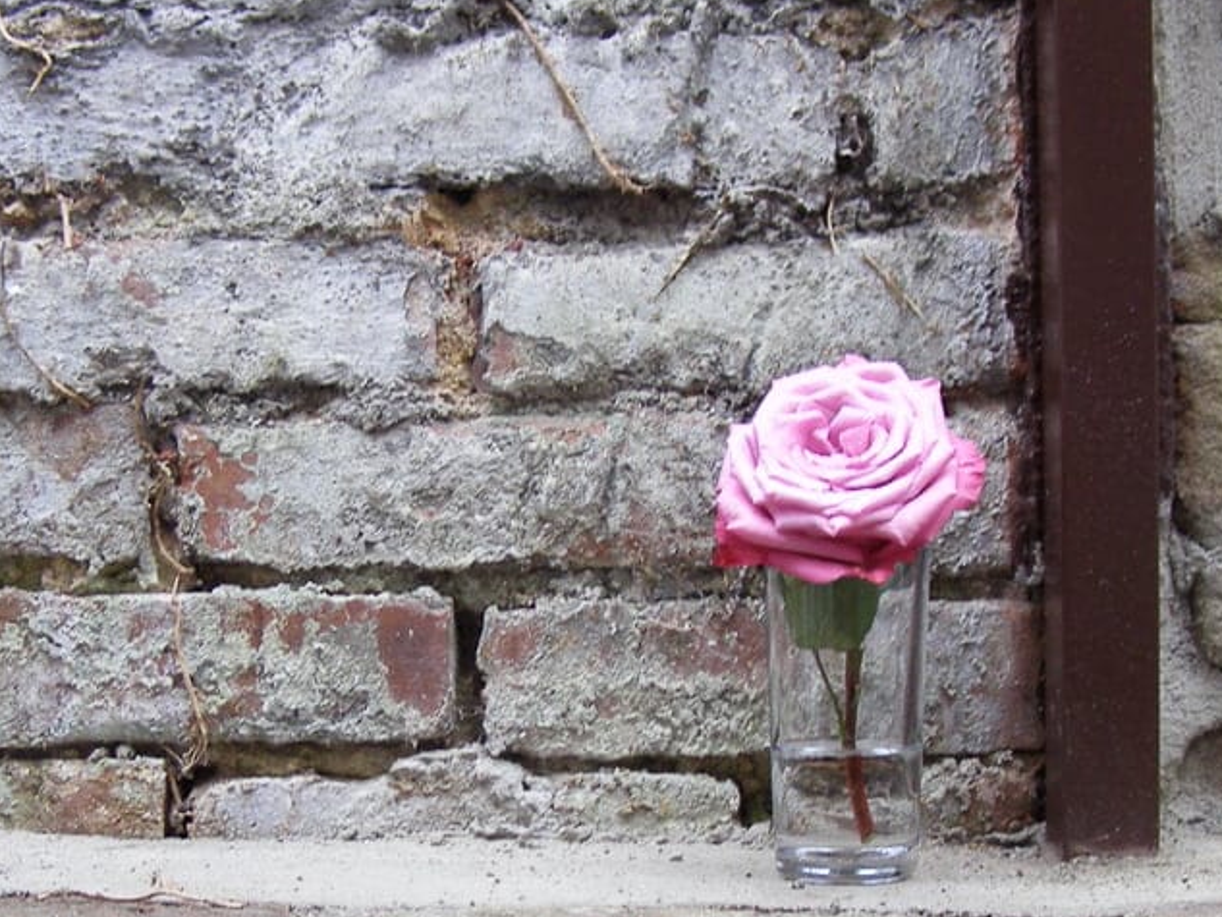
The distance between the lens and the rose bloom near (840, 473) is 76.1cm.
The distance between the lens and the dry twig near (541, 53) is 86.6cm.
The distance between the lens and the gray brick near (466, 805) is 86.5cm.
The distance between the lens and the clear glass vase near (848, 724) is 80.9cm.
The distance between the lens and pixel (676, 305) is 86.2cm.
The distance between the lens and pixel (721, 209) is 86.5cm.
